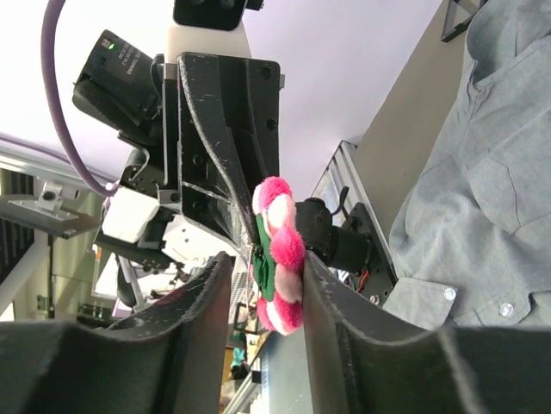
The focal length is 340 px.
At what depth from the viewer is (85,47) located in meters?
0.608

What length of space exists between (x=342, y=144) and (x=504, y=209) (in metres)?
0.462

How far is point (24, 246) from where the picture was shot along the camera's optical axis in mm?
3722

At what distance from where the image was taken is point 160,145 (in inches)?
12.32

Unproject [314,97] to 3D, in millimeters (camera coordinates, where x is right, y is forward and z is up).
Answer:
(79, 674, 223)

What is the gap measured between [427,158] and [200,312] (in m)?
0.438

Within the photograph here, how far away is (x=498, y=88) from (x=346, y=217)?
31.0 centimetres

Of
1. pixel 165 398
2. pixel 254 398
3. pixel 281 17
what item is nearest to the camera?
pixel 165 398

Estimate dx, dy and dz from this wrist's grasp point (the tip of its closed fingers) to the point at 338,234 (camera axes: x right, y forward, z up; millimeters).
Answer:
(96, 341, -15)

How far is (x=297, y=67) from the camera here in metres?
0.636

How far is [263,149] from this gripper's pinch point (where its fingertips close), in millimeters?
72

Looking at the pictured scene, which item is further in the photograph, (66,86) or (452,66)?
(66,86)

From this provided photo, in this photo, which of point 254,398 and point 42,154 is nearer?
point 42,154

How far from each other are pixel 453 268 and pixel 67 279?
170.51 inches

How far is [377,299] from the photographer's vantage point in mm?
454

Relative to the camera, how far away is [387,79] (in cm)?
64.8

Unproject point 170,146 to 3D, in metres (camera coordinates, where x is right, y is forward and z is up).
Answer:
(-0.068, 0.219, 0.041)

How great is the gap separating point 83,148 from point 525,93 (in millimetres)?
782

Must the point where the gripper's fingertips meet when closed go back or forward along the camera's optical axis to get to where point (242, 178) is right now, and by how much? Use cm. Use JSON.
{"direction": "forward", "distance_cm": 2.7}

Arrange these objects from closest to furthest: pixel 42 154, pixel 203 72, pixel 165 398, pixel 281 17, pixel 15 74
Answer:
pixel 165 398 < pixel 203 72 < pixel 281 17 < pixel 15 74 < pixel 42 154

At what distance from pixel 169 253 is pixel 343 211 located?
31.4 centimetres

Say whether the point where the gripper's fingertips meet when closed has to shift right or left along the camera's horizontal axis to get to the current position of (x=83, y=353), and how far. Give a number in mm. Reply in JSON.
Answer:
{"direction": "left", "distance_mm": 17}

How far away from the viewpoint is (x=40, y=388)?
0.100ft

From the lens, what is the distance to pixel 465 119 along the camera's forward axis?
37.4cm

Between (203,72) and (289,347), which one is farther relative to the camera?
(289,347)

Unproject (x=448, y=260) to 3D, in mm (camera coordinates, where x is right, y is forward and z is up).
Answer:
(179, 348, -52)

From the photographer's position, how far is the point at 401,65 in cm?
62.9
